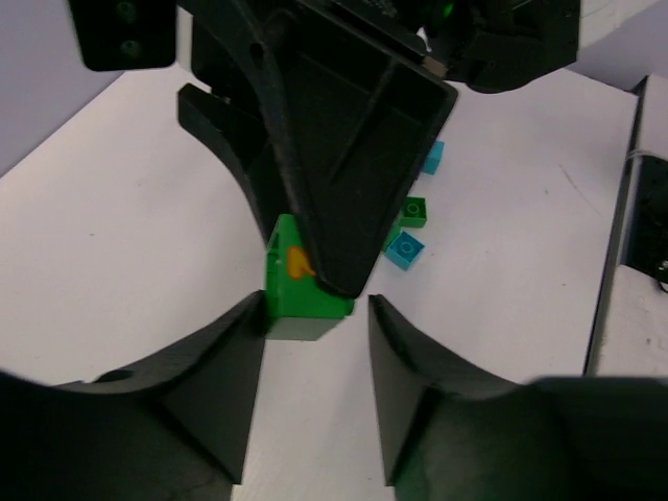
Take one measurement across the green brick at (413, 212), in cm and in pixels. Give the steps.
Physical size: about 3.6 cm
Endpoints: (413, 197), (413, 227)
Apparent size = 227 - 197 = 30 px
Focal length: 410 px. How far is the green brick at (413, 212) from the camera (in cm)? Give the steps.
Distance from the camera = focal length * physical size / apparent size = 410 * 3.6 / 30 = 49.2 cm
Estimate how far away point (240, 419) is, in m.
0.119
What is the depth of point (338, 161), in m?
0.120
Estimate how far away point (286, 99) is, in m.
0.123
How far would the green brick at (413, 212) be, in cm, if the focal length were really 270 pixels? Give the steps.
Distance from the camera = focal length * physical size / apparent size = 270 * 3.6 / 30 = 32.4 cm
